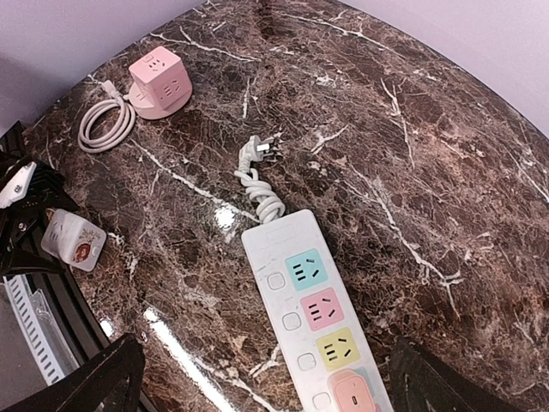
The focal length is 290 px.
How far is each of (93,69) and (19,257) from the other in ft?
1.581

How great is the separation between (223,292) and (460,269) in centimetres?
27.6

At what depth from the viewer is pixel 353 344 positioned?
9.71 inches

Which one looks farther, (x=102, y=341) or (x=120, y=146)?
(x=120, y=146)

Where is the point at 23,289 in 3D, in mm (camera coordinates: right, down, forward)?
(-354, 121, 316)

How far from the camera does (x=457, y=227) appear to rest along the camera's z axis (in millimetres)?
312

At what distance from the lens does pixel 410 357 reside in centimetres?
7.9

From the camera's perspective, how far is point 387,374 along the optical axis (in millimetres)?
255

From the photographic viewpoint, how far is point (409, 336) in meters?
0.269

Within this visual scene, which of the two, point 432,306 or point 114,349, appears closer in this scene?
point 114,349

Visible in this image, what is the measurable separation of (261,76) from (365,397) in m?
0.449

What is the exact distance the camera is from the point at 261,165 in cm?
36.7

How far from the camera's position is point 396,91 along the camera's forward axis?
1.331ft

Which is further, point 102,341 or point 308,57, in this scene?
point 308,57

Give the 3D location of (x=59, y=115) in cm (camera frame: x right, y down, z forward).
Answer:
(-40.4, -17.8, 45.7)

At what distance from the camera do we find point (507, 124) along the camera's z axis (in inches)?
14.59

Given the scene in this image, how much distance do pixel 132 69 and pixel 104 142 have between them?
0.413ft
